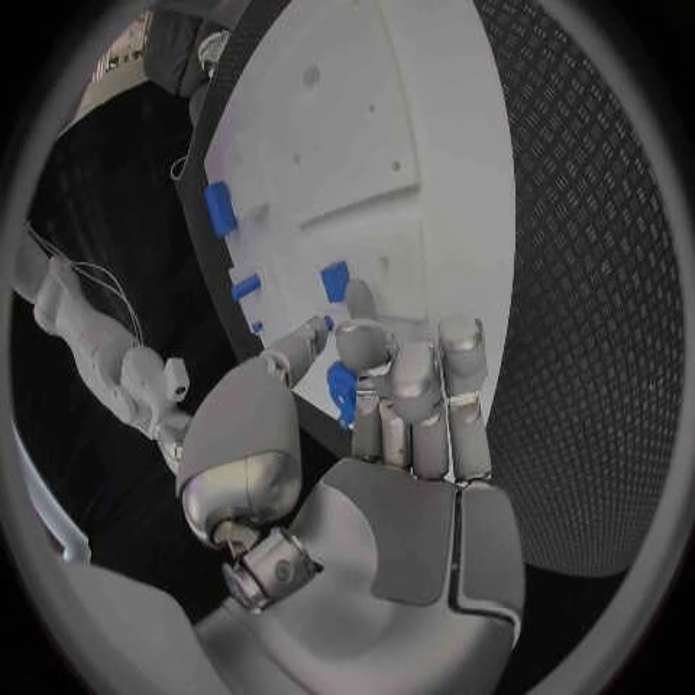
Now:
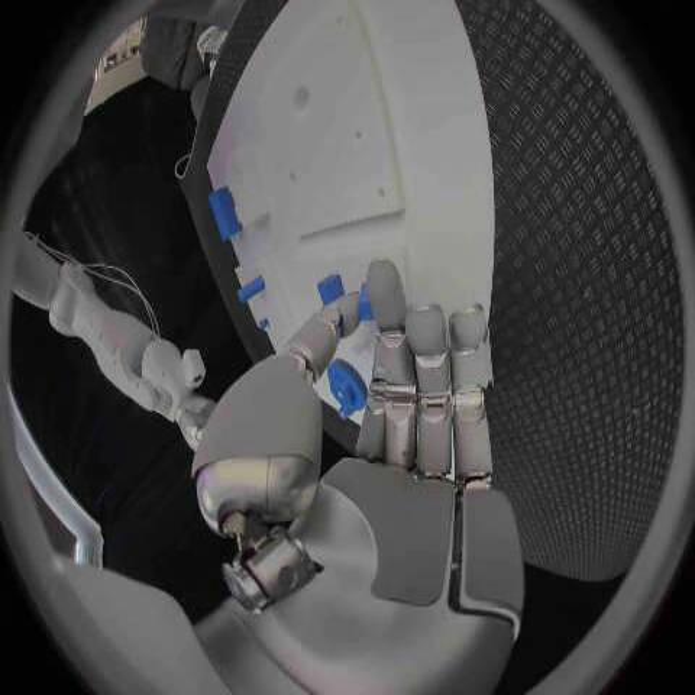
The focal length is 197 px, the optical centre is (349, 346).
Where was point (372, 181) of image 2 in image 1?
[386, 155]
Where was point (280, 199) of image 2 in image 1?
[281, 186]
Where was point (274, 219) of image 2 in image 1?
[273, 209]
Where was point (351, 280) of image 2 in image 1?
[358, 265]
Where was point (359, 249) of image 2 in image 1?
[368, 231]
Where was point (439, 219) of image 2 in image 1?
[456, 194]
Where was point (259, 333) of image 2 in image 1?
[251, 337]
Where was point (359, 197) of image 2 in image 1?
[371, 173]
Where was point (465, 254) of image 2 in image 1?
[484, 230]
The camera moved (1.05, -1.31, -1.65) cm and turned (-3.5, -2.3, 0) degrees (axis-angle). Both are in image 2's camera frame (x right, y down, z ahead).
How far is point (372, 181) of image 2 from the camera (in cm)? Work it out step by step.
Same point in image 1: (386, 155)
Lens distortion: too large to triangulate
Depth by eye ≈ 9.9 cm
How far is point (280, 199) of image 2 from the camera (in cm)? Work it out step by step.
Same point in image 1: (281, 186)
Lens distortion: too large to triangulate
Depth by eye ≈ 16.4 cm
